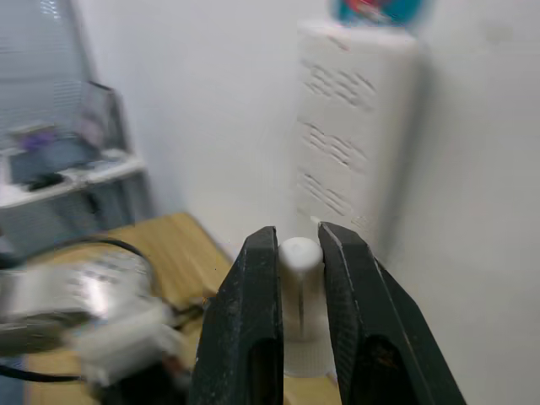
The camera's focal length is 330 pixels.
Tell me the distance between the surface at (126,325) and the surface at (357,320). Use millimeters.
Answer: 189 mm
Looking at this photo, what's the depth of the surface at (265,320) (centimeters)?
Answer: 6.1 cm
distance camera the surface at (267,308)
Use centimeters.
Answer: 6.3 cm
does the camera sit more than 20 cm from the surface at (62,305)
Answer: yes
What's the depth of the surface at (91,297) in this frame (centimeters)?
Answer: 23.1 cm
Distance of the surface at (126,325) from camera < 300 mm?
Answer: yes
